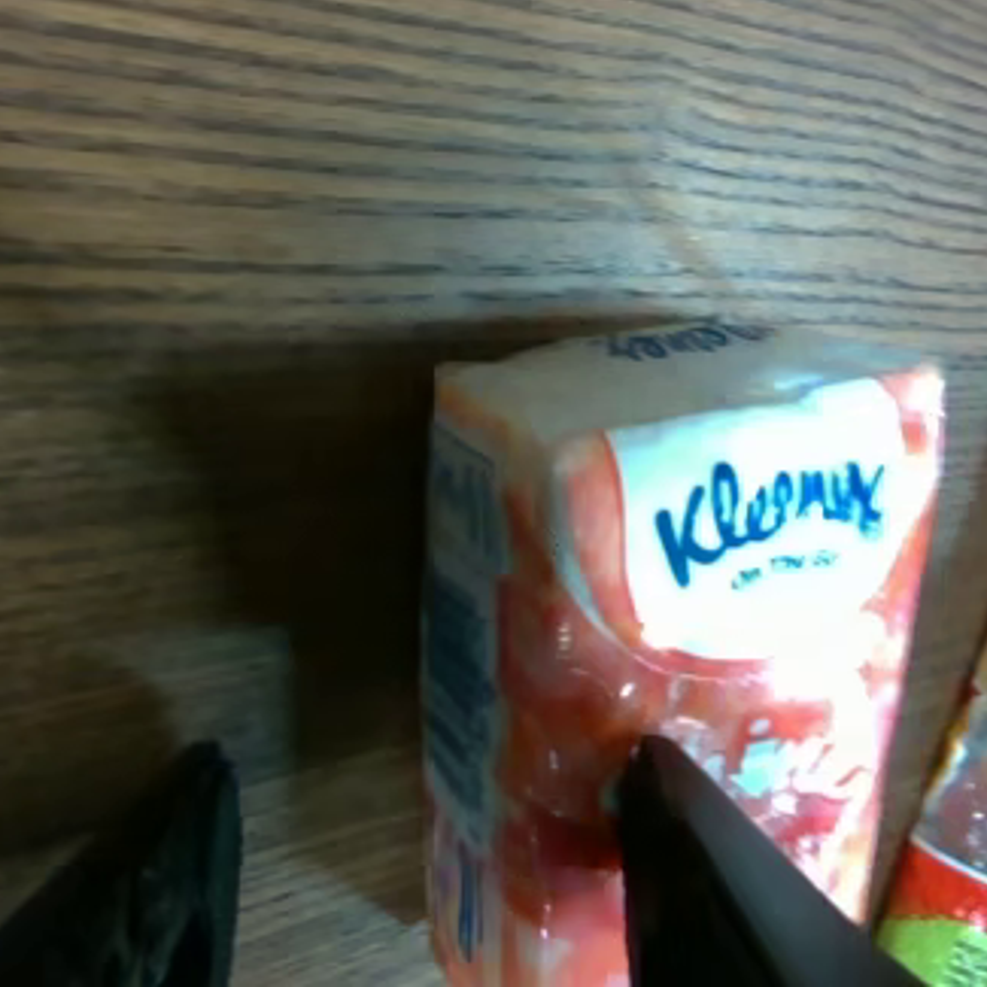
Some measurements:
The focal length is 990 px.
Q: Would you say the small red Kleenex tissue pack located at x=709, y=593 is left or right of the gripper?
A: Right.
